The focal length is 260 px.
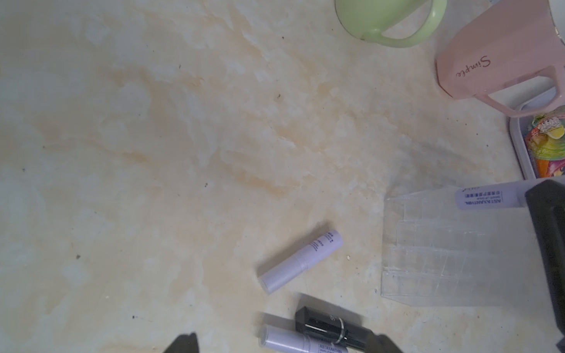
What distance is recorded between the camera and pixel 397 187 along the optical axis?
28.2 cm

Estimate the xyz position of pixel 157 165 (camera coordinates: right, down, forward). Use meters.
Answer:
(-0.094, -0.007, 0.192)

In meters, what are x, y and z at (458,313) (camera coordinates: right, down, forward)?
(0.199, 0.147, 0.291)

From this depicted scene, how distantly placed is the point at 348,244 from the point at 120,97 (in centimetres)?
22.3

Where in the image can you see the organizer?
(444, 250)

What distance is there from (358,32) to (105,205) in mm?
276

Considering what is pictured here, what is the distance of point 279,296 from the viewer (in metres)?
0.215

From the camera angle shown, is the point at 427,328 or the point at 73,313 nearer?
the point at 73,313

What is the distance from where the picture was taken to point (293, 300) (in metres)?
0.219

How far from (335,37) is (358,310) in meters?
0.256

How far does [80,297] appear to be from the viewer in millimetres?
161

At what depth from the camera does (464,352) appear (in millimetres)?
287

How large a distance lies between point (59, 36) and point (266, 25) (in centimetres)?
16.0

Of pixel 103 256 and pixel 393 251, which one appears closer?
pixel 103 256

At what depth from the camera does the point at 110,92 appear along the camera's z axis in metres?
0.188

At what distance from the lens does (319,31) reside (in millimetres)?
272

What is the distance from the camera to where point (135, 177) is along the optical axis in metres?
0.185

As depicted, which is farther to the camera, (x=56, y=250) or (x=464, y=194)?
(x=464, y=194)
